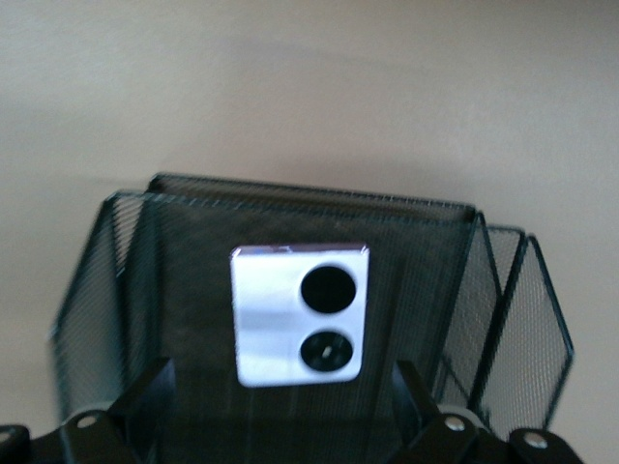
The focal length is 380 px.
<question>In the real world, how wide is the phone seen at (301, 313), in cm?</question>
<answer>Looks like 7.4 cm.</answer>
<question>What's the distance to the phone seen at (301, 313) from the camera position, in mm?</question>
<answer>Looks like 208 mm.</answer>
